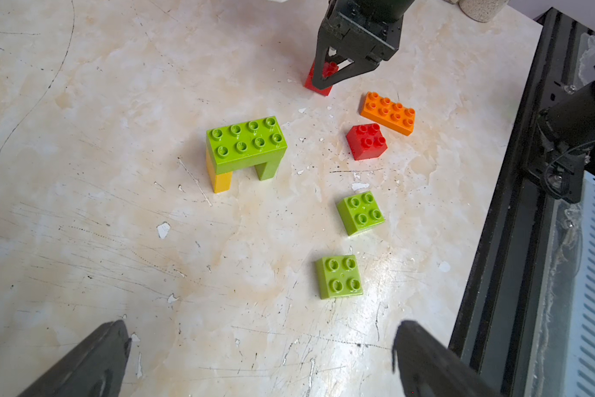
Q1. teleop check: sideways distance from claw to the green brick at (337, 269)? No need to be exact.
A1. Right by 7 centimetres.

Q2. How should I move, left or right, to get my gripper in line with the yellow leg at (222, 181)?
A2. Left.

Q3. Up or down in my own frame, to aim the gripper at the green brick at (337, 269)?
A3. Down.

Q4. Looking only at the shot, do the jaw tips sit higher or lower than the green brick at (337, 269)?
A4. Lower.

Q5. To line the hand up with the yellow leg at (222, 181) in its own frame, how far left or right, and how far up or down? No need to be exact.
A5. Left by 3 centimetres / down by 4 centimetres.

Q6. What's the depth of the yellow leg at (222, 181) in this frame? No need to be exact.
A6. 26 centimetres.

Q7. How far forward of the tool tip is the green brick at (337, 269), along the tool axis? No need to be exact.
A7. 12 centimetres.

